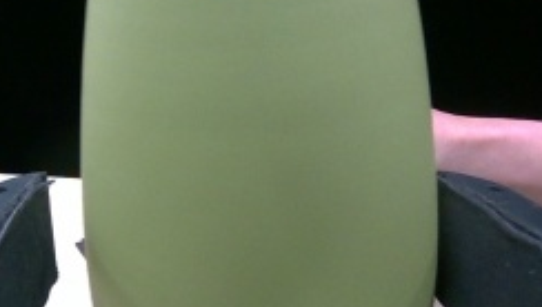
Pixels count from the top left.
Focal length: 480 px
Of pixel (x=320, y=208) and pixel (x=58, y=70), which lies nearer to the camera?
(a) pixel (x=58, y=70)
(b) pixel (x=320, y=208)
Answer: b
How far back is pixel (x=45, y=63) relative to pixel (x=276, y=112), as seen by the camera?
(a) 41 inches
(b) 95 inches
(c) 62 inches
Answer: a
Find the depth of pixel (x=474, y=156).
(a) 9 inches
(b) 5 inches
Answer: a
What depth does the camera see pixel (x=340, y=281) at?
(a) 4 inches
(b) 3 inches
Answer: b
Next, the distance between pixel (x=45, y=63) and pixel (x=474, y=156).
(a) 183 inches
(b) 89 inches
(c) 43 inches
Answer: c
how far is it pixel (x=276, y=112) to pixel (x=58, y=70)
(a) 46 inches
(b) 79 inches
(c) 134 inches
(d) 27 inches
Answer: a
